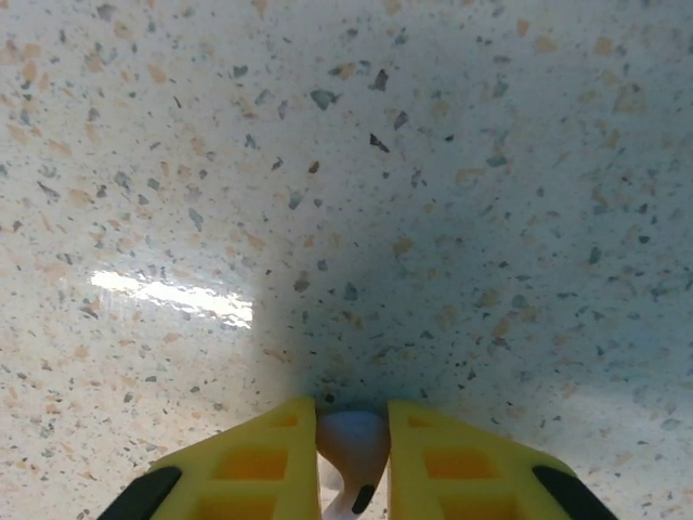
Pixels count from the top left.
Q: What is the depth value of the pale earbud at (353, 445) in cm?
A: 8.7
